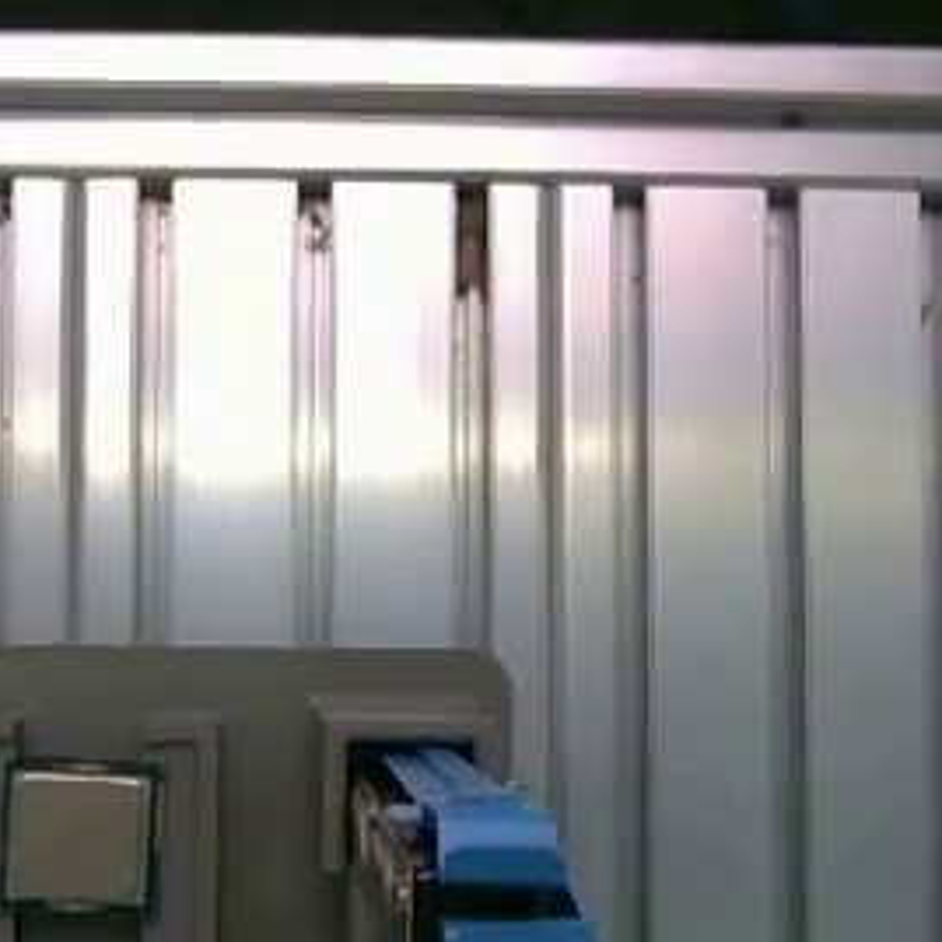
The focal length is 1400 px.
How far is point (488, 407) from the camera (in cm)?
35.2
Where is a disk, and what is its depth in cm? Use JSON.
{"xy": [492, 926], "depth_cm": 18.6}
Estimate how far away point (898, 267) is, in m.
0.356
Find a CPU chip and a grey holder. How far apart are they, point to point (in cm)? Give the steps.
CPU chip: pixel (78, 838), depth ≈ 32.2 cm
Grey holder: pixel (264, 698), depth ≈ 33.6 cm
Difference across the image ≈ 5.3 cm
Depth difference = 33.6 − 32.2 = 1.4 cm
Straight-line distance = √(difference across the image² + depth difference²) = √(5.3² + 1.4²) = 5.5 cm
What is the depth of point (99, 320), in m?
0.349
